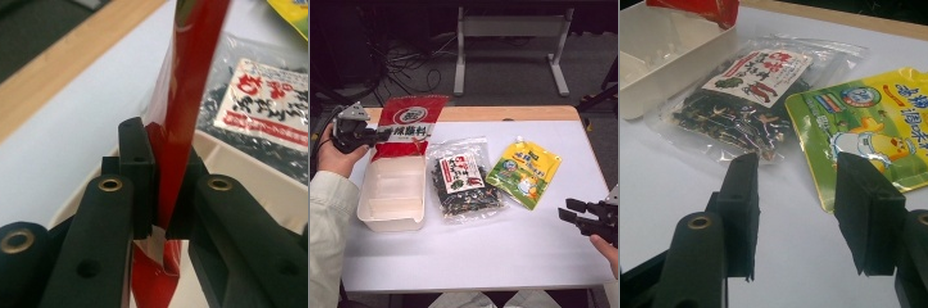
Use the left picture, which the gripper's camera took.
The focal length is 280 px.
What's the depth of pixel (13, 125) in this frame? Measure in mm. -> 315
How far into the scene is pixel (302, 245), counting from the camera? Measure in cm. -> 6.4
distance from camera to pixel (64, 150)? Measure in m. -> 0.273
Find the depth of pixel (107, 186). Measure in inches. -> 3.1
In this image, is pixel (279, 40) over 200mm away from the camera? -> Yep.
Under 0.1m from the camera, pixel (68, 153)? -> Nope.
